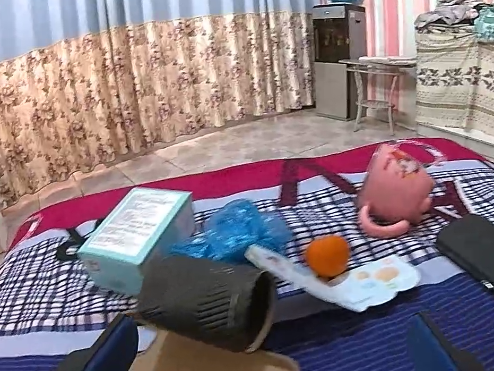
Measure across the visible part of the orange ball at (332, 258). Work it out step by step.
True span ~ 3.8 cm
Opposite edges: (313, 239), (344, 271)
Apparent span = sqrt((344 - 313)**2 + (271 - 239)**2) = 45 px
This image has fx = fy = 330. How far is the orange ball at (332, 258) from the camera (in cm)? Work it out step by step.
Depth = focal length * true span / apparent span = 330 * 3.8 / 45 = 27.9 cm
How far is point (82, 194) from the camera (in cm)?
175.7
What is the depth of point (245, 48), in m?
2.374
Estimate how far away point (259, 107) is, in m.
2.694
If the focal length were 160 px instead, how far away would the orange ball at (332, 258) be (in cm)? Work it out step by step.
Depth = focal length * true span / apparent span = 160 * 3.8 / 45 = 13.5 cm
